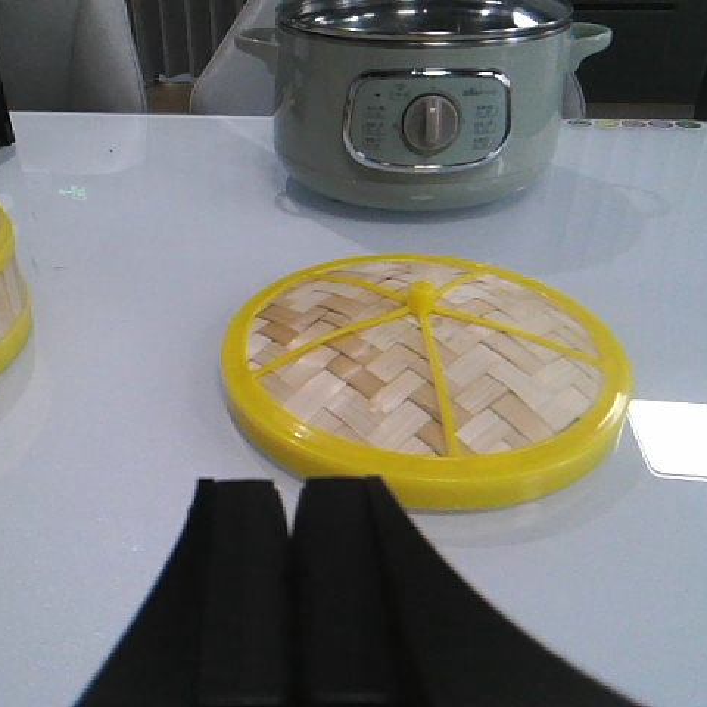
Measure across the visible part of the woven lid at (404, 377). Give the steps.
True size ≈ 20.7 cm
Endpoints: (223, 347), (623, 414)
Size in the image = sqrt((623 - 223)^2 + (414 - 347)^2) = 406 px
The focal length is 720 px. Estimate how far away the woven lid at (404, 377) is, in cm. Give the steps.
Distance = focal length * true size / size in the image = 720 * 20.7 / 406 = 36.7 cm
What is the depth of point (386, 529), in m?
0.097
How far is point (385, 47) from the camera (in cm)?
51.1
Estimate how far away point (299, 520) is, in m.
0.104
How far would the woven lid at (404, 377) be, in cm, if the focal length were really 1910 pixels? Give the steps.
Distance = focal length * true size / size in the image = 1910 * 20.7 / 406 = 97.4 cm
